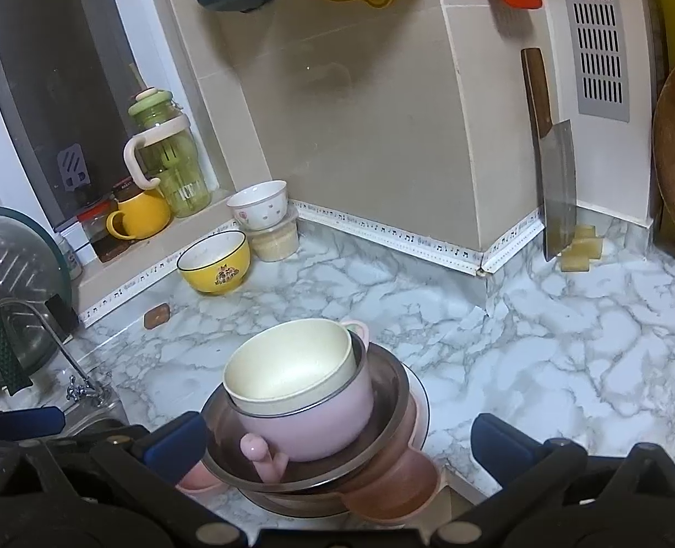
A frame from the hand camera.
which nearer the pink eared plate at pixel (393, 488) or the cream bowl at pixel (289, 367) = The pink eared plate
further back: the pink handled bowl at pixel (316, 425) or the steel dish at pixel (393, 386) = The steel dish
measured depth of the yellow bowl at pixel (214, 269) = 0.63 m
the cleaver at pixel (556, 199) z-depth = 0.51 m
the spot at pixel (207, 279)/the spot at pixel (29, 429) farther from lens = The spot at pixel (207, 279)
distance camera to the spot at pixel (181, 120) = 0.65 m
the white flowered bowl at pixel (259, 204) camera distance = 0.67 m
